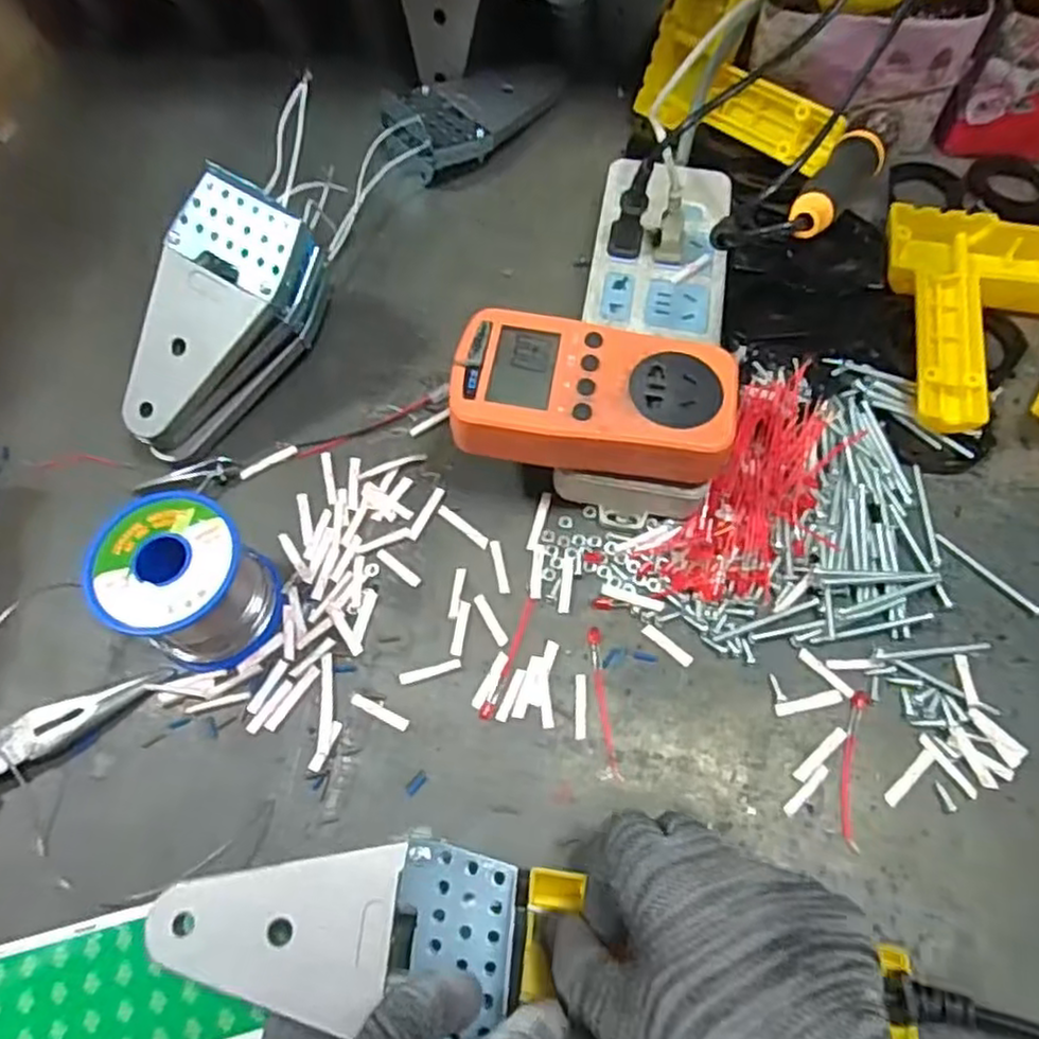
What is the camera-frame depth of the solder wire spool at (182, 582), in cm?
34.3
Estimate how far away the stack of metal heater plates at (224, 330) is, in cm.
39.0
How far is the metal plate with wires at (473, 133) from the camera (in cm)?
50.6
